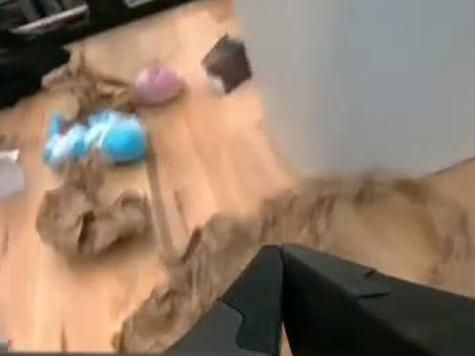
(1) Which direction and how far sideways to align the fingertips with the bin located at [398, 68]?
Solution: 7.2 centimetres right
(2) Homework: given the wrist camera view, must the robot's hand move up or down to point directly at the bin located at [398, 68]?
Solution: Up
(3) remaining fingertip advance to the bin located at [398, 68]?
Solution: 13.5 centimetres
